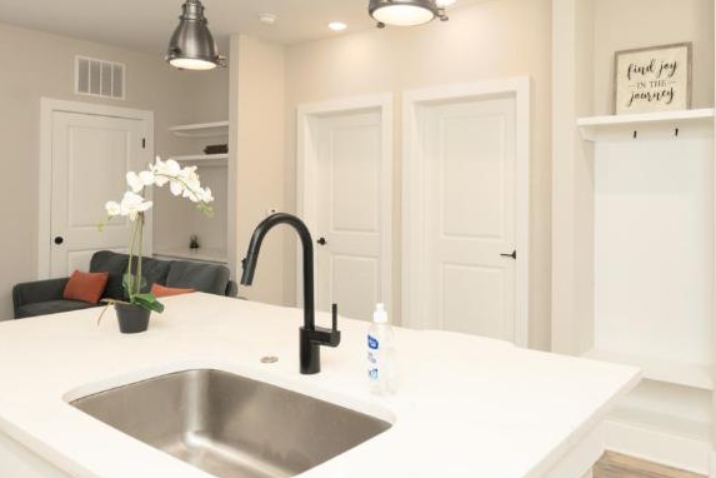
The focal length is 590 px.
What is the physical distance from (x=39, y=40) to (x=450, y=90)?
11.6 ft

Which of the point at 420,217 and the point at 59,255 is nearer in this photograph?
the point at 420,217

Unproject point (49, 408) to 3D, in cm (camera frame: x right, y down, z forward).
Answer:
(-62, 34, 129)

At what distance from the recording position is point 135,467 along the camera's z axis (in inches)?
40.0

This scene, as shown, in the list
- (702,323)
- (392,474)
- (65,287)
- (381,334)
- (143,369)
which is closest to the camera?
(392,474)

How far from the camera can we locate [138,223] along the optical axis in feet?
7.39

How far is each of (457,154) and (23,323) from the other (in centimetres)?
290

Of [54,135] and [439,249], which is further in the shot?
[54,135]

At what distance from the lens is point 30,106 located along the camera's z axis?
5.08m

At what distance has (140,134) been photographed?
19.0 feet

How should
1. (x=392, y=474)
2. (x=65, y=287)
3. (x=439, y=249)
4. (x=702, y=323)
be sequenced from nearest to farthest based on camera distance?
(x=392, y=474), (x=702, y=323), (x=439, y=249), (x=65, y=287)

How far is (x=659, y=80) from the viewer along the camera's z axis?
3.10 m

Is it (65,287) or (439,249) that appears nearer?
(439,249)

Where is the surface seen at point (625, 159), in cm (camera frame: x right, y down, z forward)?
(158, -47, 332)

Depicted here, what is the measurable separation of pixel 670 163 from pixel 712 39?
0.70 meters

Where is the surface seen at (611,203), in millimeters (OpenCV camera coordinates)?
(1520, -216, 3390)

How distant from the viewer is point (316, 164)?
16.7 ft

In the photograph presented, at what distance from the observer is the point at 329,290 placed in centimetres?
507

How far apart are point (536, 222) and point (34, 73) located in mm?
4261

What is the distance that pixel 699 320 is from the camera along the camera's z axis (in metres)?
3.13

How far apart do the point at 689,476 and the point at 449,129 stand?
2564 mm

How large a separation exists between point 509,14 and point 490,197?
1.25 metres

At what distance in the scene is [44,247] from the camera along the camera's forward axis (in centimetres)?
526
